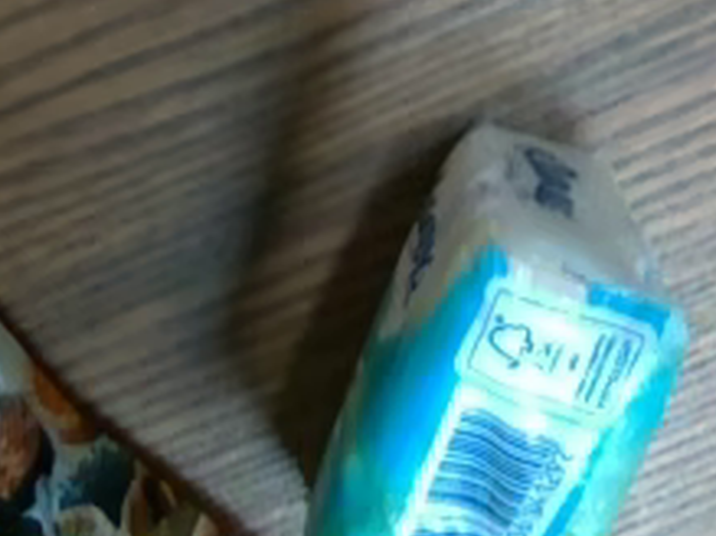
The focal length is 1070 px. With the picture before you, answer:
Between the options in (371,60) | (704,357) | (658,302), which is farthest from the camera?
(704,357)

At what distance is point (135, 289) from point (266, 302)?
0.77 inches

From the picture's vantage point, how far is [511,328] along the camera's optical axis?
0.11 m

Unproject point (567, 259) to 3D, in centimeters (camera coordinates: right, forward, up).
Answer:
(2.2, 10.9, 0.1)

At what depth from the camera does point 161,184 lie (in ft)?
0.51

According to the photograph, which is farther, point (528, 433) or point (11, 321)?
point (11, 321)

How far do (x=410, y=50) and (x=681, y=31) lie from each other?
1.59 inches

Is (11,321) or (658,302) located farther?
(11,321)

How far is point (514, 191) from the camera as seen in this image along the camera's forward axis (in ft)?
0.40

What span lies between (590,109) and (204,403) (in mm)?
75

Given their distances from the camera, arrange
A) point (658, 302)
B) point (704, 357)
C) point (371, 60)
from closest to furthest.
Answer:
1. point (658, 302)
2. point (371, 60)
3. point (704, 357)

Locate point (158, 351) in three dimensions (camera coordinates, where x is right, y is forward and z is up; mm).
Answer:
(-30, 166, -12)

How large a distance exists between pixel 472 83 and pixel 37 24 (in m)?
0.06

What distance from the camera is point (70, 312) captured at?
0.16 meters

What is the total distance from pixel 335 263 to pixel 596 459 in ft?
0.19

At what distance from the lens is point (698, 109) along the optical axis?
0.16m

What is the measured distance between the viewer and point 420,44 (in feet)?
0.49

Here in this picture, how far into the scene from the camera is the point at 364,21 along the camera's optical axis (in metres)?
0.15

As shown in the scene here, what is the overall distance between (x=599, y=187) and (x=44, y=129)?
77 mm

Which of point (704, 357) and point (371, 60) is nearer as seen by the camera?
point (371, 60)

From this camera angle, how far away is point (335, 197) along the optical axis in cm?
15.8

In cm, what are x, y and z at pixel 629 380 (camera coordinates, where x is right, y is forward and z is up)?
(2.9, 11.2, -1.2)

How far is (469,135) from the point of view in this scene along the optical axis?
14.9cm
